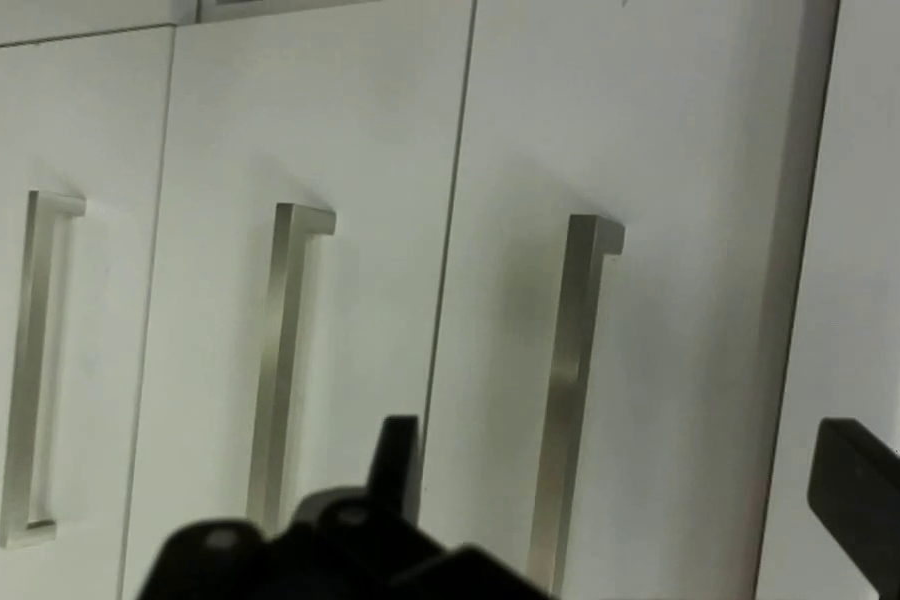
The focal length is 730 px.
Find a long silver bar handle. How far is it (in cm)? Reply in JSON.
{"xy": [51, 206], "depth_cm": 52.0}
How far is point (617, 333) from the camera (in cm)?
31.6
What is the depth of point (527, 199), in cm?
34.4
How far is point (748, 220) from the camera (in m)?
0.290
